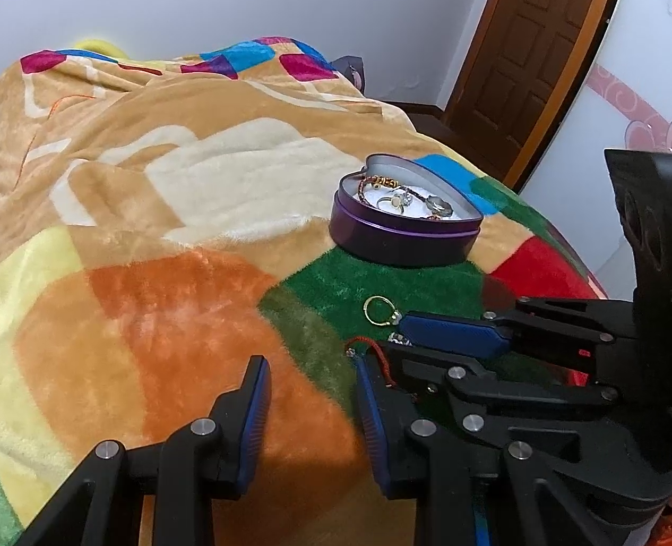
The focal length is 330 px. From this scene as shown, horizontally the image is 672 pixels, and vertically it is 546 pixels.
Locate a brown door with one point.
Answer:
(542, 32)

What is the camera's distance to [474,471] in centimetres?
6.5

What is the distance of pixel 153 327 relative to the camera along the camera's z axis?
114 millimetres

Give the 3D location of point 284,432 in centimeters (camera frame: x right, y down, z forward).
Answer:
(-1.8, 5.8, 10.7)

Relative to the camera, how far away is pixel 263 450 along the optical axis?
9.9 centimetres

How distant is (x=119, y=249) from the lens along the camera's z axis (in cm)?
14.0

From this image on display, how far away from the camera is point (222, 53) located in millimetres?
596

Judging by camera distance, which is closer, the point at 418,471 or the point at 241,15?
the point at 418,471

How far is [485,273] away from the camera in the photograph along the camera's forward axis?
8.60 inches

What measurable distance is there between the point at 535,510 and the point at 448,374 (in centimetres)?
7.0

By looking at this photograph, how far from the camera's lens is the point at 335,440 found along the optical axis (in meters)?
0.11

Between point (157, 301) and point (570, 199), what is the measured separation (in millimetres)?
1276

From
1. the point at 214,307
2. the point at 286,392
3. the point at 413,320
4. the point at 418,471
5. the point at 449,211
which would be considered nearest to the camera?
the point at 418,471

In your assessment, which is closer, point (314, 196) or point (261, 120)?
point (314, 196)

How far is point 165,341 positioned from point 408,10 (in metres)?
1.96

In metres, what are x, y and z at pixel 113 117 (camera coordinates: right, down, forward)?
(-0.220, -0.161, 0.245)

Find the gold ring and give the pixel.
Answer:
[380, 311]

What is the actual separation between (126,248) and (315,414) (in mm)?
123

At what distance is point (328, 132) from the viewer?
1.048ft
